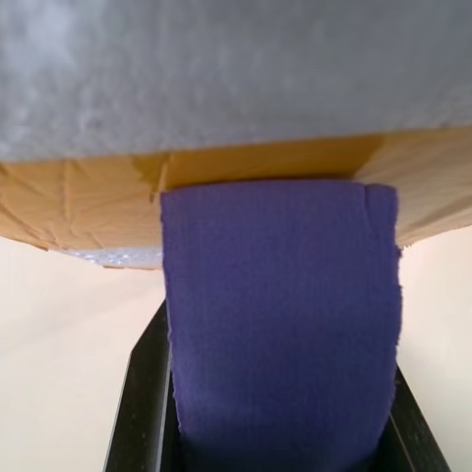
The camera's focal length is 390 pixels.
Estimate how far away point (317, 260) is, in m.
0.05
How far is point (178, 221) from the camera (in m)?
0.06
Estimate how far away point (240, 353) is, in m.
0.05
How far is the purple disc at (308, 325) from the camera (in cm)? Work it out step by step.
Physical size ≈ 3.4 cm
Opposite edges: (168, 329), (401, 323)
Apparent size = √((401 − 168)² + (329 − 323)²) = 233 px
Depth = focal length × physical size ÷ apparent size = 390 × 3.4 ÷ 233 = 5.7 cm
